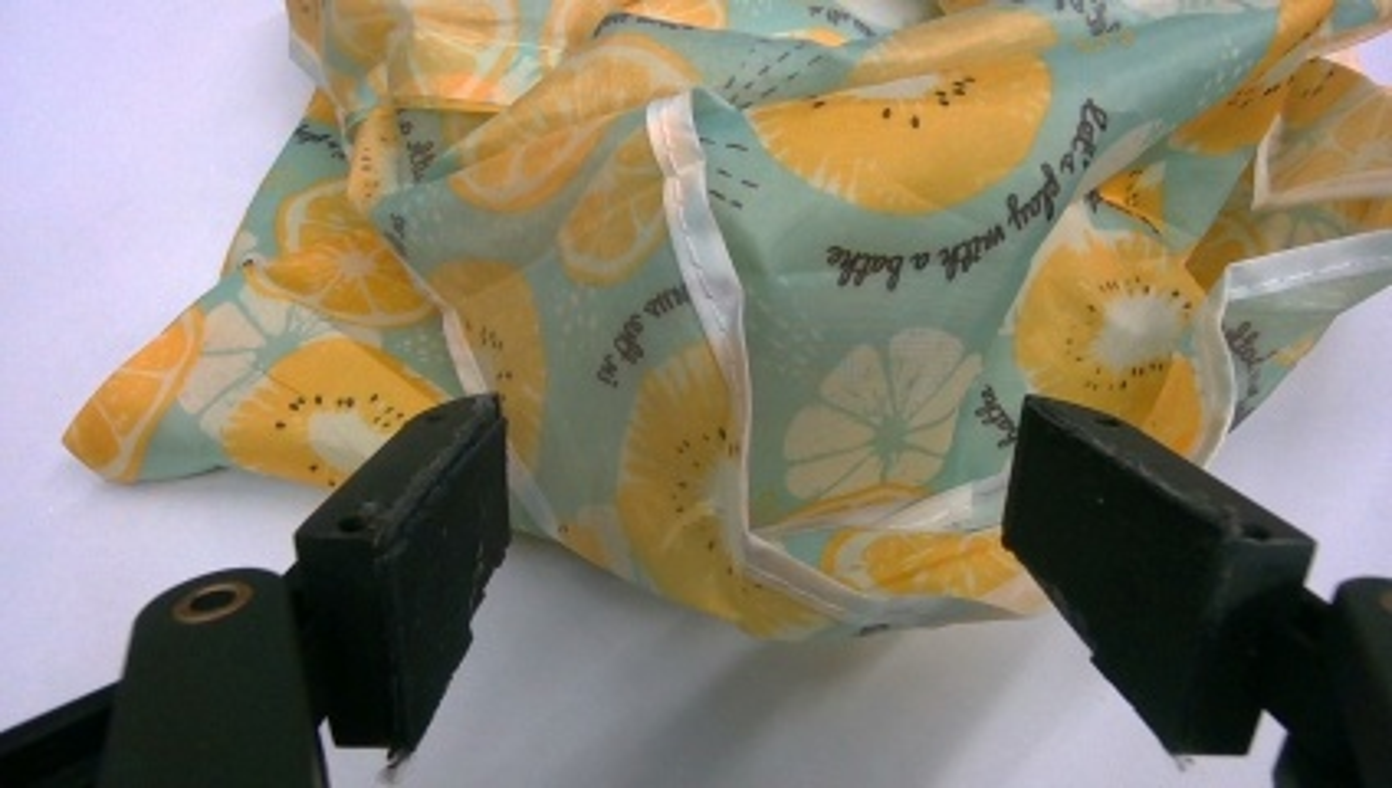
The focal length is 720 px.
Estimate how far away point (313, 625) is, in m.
0.07
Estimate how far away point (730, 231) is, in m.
0.11
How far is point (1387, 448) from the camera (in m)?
0.17
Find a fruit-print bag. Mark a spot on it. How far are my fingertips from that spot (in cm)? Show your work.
Where the fingertips would meet: pixel (756, 441), depth ≈ 11.4 cm
Fruit-print bag: pixel (760, 228), depth ≈ 10.8 cm
Ahead = object depth − fingertip depth = 10.8 − 11.4 = -0.6 cm
Right of the fingertips ≈ 0.0 cm
Down from the fingertips ≈ -3.3 cm
Distance = √(ahead² + right² + down²) = √((-0.6)² + 0.0² + (-3.3)²) = 3.4 cm
